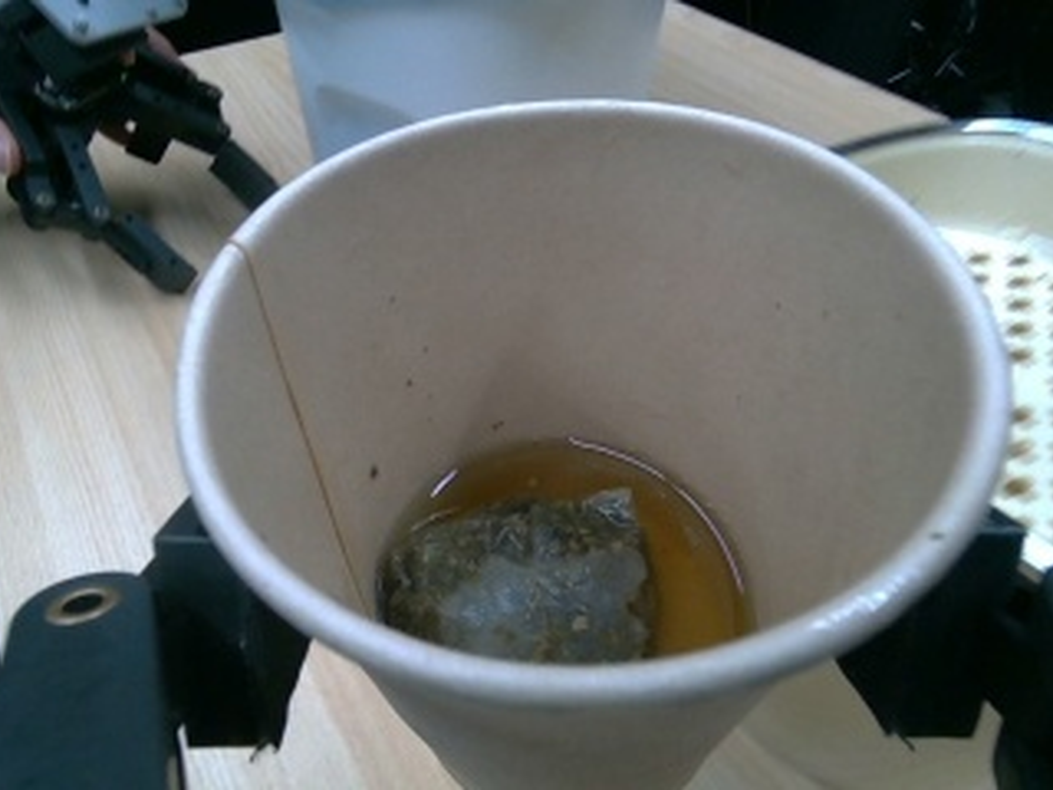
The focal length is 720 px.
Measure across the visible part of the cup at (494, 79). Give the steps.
Real span ≈ 17.6 cm
Endpoints: (297, 79), (646, 79)
Span in the image = 646 - 297 = 349 px
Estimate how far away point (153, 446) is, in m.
0.288
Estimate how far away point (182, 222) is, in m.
0.398
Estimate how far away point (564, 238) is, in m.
0.108
